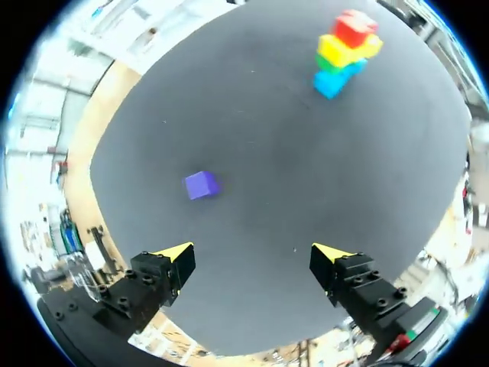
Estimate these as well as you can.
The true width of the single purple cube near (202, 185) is 4.1 cm.
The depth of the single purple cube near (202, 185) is 19.1 cm.
